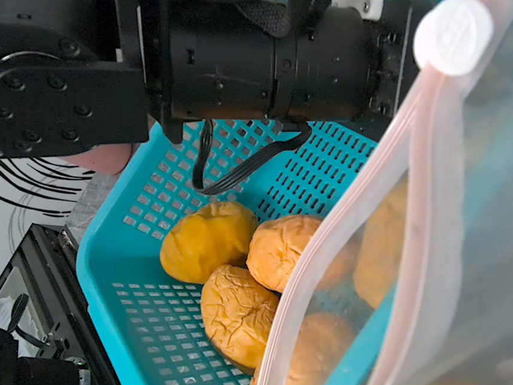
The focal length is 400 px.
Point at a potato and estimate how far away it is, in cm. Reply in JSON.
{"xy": [208, 239], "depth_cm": 32.7}
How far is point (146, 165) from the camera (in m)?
0.336
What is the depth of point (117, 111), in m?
0.156
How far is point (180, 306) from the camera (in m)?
0.341
